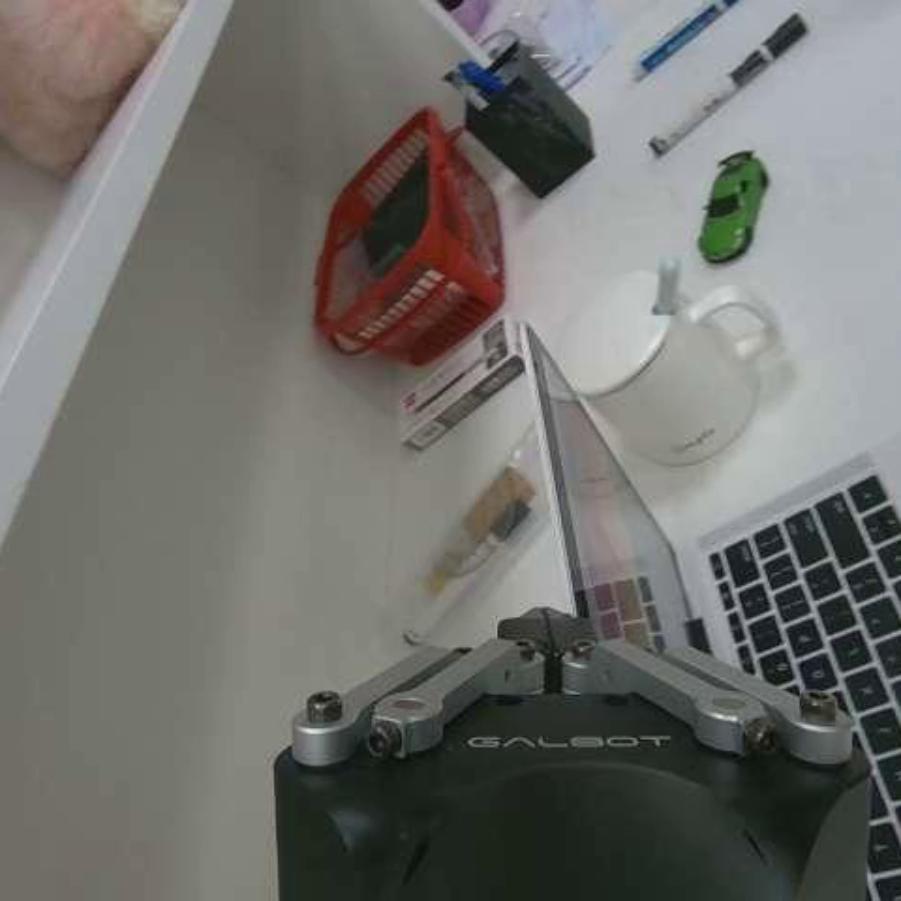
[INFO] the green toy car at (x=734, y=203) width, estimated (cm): 3.7
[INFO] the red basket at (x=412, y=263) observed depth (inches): 25.1
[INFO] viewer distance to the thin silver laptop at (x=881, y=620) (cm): 34.5
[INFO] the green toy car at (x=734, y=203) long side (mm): 89
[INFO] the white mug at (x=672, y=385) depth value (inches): 16.3
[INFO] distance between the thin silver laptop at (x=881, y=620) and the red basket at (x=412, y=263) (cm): 46.2
